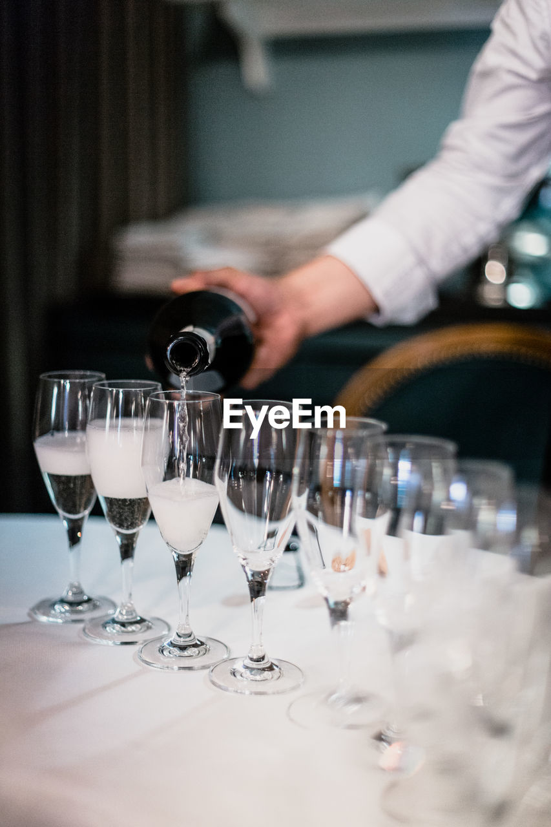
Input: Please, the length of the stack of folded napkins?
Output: That's around 0.47 metres.
